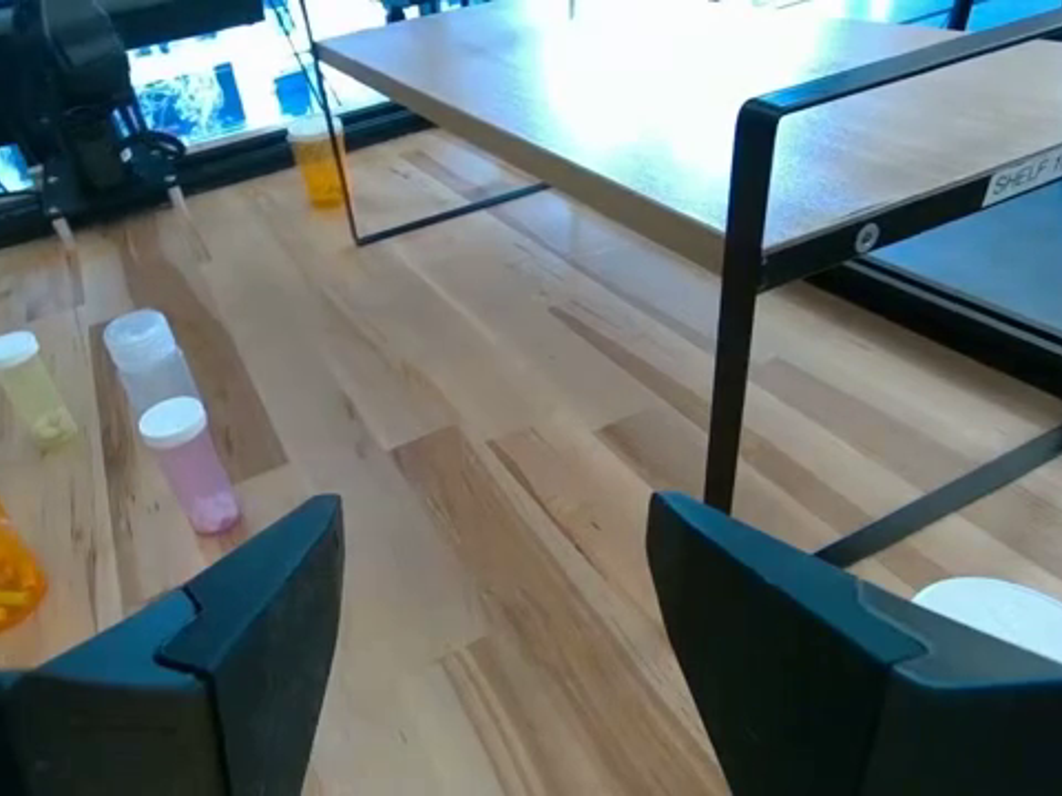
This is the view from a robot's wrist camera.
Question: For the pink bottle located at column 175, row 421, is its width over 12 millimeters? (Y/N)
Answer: Y.

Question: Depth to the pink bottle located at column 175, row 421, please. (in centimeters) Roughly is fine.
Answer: That's 29 centimeters.

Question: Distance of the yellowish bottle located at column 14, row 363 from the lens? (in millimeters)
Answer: It's 361 millimeters away.

